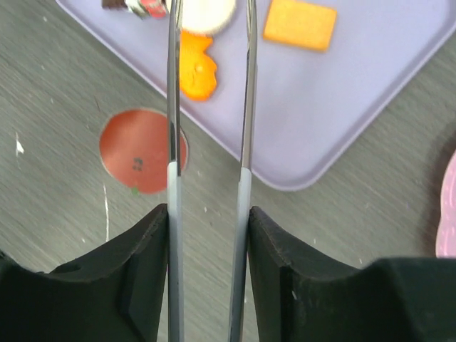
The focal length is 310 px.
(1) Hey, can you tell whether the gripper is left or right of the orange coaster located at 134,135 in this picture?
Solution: Right
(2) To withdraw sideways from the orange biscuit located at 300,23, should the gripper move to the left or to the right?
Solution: Left
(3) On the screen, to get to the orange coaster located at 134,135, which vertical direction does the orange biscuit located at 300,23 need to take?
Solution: Down
